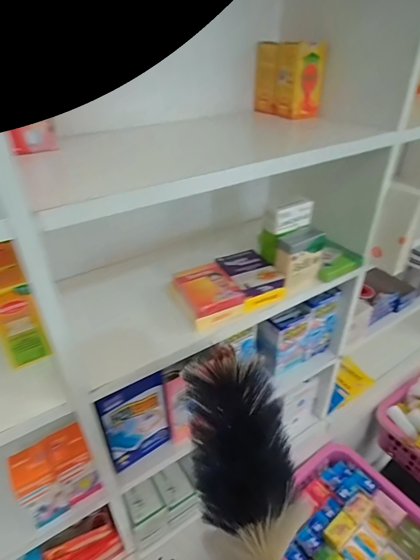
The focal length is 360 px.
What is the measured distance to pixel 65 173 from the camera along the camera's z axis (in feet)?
1.657

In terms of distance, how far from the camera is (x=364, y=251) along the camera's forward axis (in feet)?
2.022

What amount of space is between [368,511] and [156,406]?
0.587 m

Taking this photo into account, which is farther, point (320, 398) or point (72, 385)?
point (320, 398)

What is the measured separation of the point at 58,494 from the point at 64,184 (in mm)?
423

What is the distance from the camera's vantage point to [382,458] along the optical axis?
48.75 inches

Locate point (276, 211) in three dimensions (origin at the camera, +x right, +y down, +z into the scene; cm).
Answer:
(9.4, -9.8, 50.4)

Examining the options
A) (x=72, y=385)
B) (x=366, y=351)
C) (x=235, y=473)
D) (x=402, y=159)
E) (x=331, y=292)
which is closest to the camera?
(x=235, y=473)

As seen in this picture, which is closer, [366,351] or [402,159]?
[402,159]

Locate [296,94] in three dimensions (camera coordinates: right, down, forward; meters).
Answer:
(0.131, -0.283, 0.543)

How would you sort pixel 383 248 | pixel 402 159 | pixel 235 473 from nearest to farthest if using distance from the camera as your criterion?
1. pixel 235 473
2. pixel 383 248
3. pixel 402 159

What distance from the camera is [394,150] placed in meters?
0.511

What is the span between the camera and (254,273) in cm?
52.2

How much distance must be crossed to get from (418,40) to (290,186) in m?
0.287

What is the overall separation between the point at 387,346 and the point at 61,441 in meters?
1.063

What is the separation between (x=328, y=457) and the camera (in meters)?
0.901

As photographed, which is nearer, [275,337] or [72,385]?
[72,385]

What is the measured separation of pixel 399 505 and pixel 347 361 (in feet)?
1.091

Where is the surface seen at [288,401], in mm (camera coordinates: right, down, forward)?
(168, 261, 764)

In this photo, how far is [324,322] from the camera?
0.686 metres

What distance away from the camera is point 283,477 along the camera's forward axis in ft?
1.168

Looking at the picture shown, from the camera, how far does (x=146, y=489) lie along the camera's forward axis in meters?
0.629

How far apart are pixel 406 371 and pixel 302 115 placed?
1.118 m
